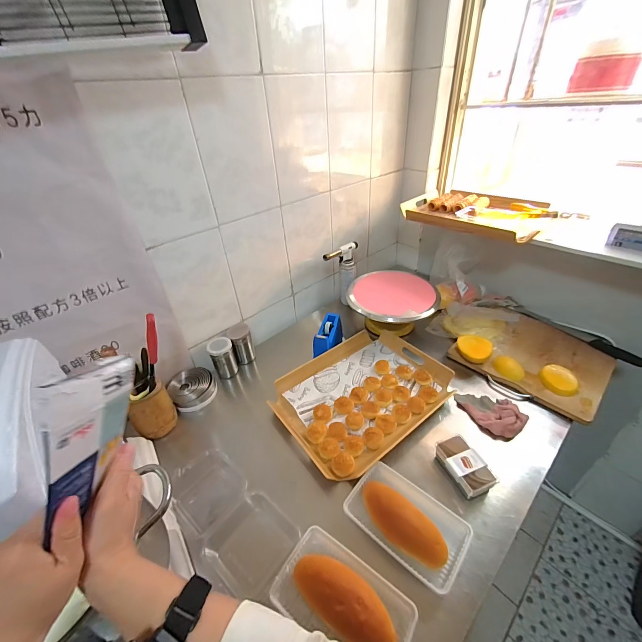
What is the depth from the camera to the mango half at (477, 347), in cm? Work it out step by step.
Edges: (457, 348), (493, 348)
Real span across the line of sight ~ 10.4 cm
Span in the image = 493 - 457 = 36 px
Focal length ~ 310 px
Distance = focal length * real span / span in the image = 310 * 10.4 / 36 = 89.6 cm
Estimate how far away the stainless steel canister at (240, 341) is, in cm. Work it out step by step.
Edges: (235, 324), (251, 363)
Real span across the line of sight ~ 13.2 cm
Span in the image = sqrt((251 - 235)**2 + (363 - 324)**2) = 42 px
Distance = focal length * real span / span in the image = 310 * 13.2 / 42 = 97.4 cm
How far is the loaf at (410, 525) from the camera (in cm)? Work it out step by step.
Edges: (363, 488), (446, 562)
Real span across the line of sight ~ 20.2 cm
Span in the image = sqrt((446 - 363)**2 + (562 - 488)**2) = 111 px
Distance = focal length * real span / span in the image = 310 * 20.2 / 111 = 56.4 cm
